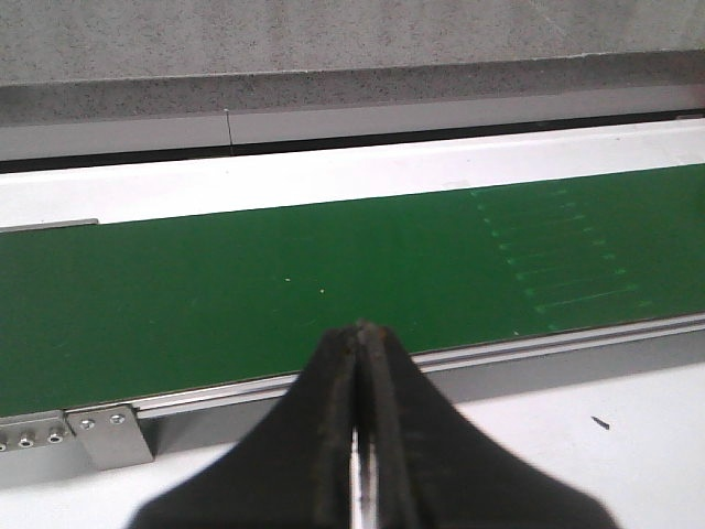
closer one? point (577,168) / point (246,483) point (246,483)
Give me the range from the camera to point (64,424). No need to be exact. about 30 cm
How far would I have to move to get from point (64,424) to point (256,155) in a straight line? No need to be exact. about 35 cm
